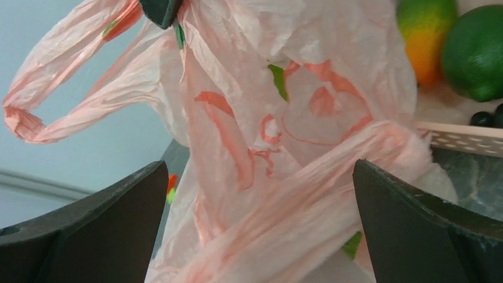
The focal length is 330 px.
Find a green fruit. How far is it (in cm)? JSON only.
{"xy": [487, 51], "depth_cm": 23.7}
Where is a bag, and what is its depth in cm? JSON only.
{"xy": [249, 74], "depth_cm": 16.2}
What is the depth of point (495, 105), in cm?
26.7
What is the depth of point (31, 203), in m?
0.694
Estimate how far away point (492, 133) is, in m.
0.198
